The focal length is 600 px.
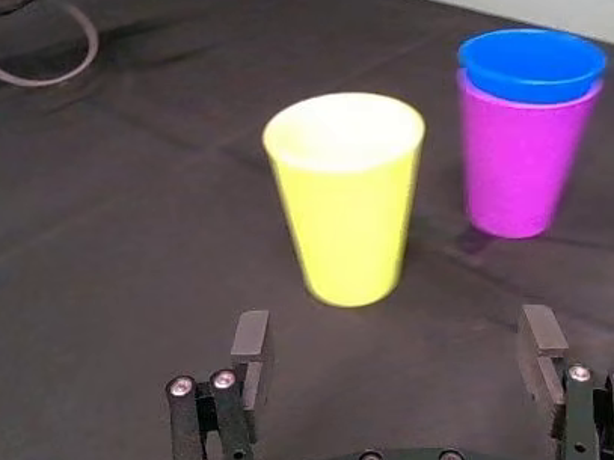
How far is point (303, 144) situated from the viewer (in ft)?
0.844

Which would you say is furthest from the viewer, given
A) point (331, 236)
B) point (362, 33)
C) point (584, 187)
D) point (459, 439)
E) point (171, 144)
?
point (362, 33)

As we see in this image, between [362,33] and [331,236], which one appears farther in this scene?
[362,33]

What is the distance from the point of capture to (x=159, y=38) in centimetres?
57.3

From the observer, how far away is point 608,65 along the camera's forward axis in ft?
1.490

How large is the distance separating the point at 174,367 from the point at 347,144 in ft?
0.398

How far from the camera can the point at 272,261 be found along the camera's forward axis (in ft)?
1.000

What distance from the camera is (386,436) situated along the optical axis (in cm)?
22.3

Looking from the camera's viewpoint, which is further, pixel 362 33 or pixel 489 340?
pixel 362 33

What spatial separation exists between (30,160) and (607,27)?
697mm

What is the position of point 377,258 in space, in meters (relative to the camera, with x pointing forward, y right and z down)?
(0.255, 0.031, 0.012)

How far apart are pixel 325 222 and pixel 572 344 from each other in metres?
0.118

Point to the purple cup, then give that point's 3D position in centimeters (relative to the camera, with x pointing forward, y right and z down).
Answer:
(521, 160), at (26.0, 9.7, -3.1)

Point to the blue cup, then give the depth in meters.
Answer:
[533, 67], 0.285 meters

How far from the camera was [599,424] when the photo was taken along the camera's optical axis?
0.147m

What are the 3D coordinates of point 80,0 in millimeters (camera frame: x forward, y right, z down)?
(687, -258, -263)

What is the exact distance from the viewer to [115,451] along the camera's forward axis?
23.1cm

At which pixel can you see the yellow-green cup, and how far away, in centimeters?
(347, 196), 22.6 centimeters

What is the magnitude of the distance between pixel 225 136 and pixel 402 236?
0.618ft

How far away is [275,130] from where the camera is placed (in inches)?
9.73
